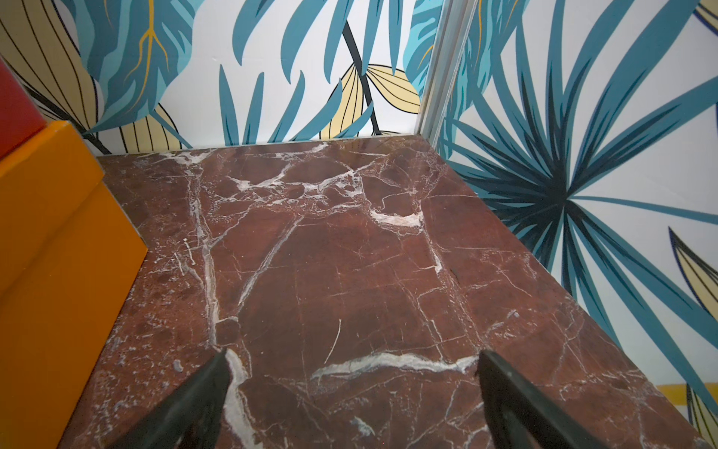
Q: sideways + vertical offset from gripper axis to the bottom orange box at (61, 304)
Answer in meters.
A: left: 0.180; down: 0.024
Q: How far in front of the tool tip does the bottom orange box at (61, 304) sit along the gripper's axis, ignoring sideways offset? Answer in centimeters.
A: 5.2
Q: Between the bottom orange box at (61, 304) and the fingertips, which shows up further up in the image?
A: the bottom orange box at (61, 304)
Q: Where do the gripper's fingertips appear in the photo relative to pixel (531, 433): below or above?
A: above
